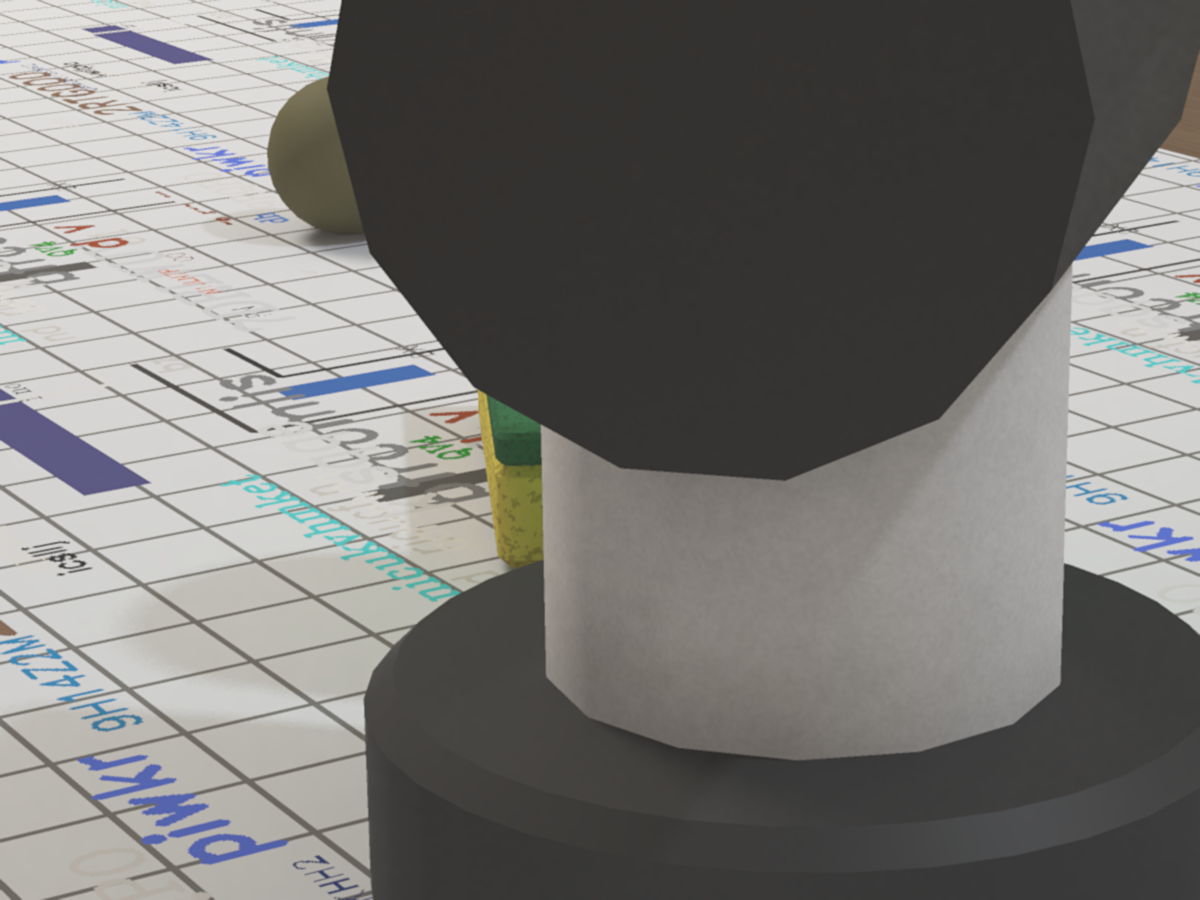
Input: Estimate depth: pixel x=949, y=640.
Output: about 40.0 cm
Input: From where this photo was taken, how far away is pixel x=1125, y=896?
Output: about 39.3 cm
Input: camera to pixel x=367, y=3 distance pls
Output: about 37.3 cm
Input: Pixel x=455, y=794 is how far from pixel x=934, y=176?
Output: about 10.0 cm
